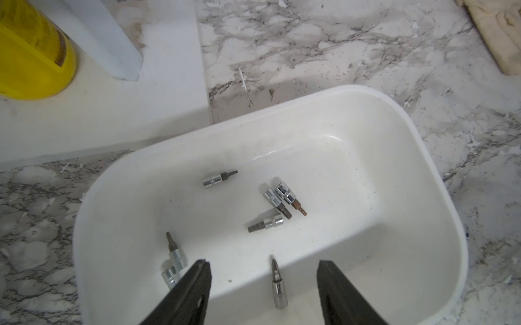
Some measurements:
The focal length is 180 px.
Q1. For the gripper to line up with the yellow bottle at (51, 69), what vertical move in the gripper frame is needed (centimeters)?
A1. 8.7 centimeters up

Q2. If the hand keeps moving straight where it points, how far until the fingertips are level with the yellow bottle at (51, 69) (centimeters)?
A2. 10.7 centimeters

Q3. Tell me the sideways distance I'd have to cover to line up with the yellow bottle at (51, 69). Give it in centimeters.
A3. 17.6 centimeters to the left

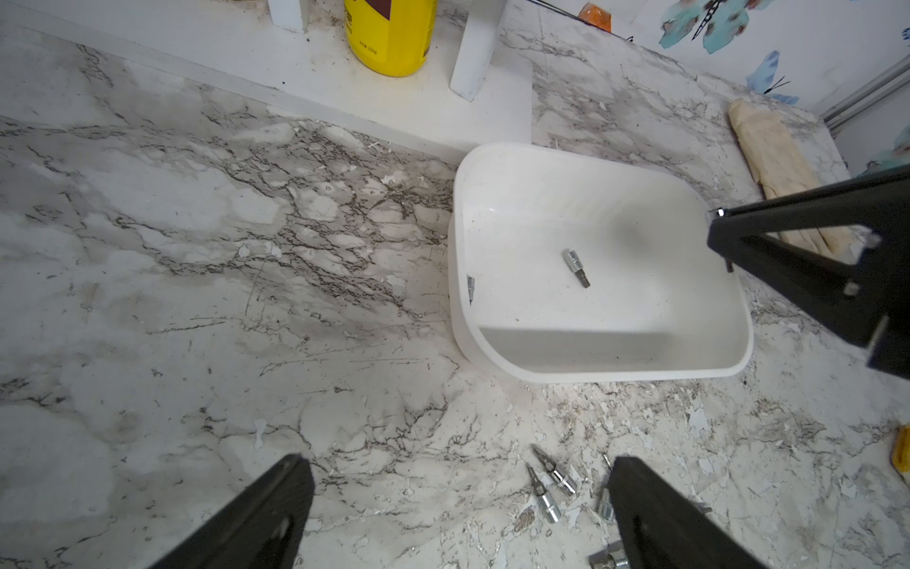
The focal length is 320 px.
Q4. For the gripper to line up with the yellow bottle at (390, 26), what vertical move in the gripper frame is needed (centimeters)?
A4. 14.6 centimeters up

Q5. If the hand keeps moving straight where it points, how far until the fingertips are level with the glossy white storage box at (659, 321) (centimeters)?
A5. 19.9 centimeters

Q6. Tell me the sideways distance I'd have to cover to line up with the glossy white storage box at (659, 321). Give it in centimeters.
A6. 19.3 centimeters to the right

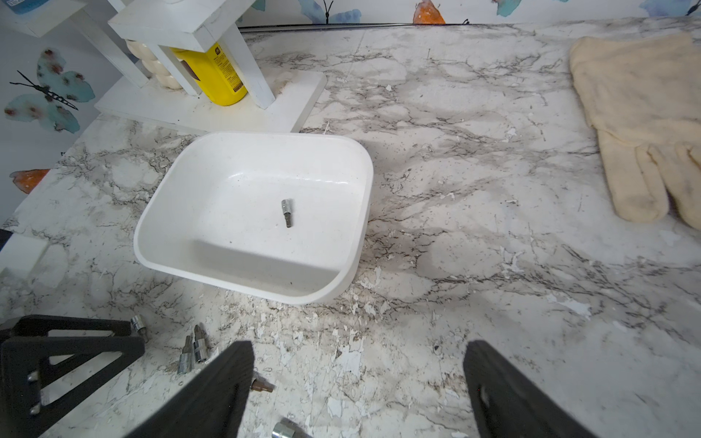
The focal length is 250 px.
Q7. For the gripper to line up with the yellow bottle at (208, 66), what vertical move in the gripper frame is needed (centimeters)?
A7. 11.0 centimeters up

Q8. If the hand keeps moving straight where it points, how far until the fingertips are level with the cream glove at (636, 79) (centimeters)?
A8. 25.5 centimeters

Q9. Tell me the sideways distance I'd have to cover to line up with the yellow bottle at (208, 66). Give it in centimeters.
A9. 19.9 centimeters to the left

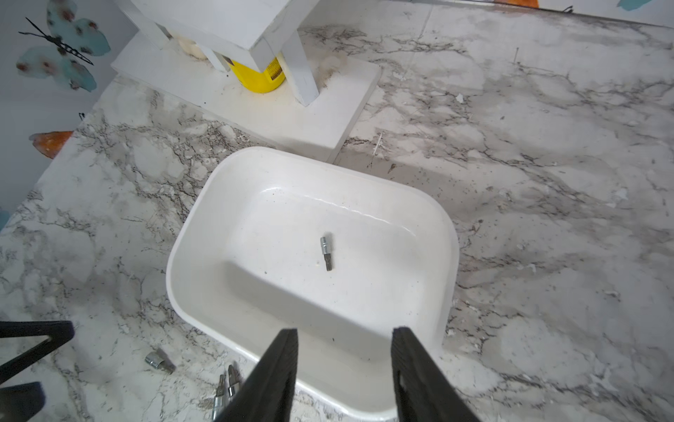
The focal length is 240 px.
Q10. For the gripper to line up with the yellow container at (263, 82), what vertical move in the gripper frame is needed (centimeters)?
A10. 8.8 centimeters up

Q11. If the hand keeps moving straight where it points, how far until the fingertips are level with the yellow container at (263, 82) (centimeters)?
A11. 27.4 centimeters

Q12. Tell me the sideways distance I'd have to cover to line up with the yellow container at (263, 82). Give it in centimeters.
A12. 9.9 centimeters to the left

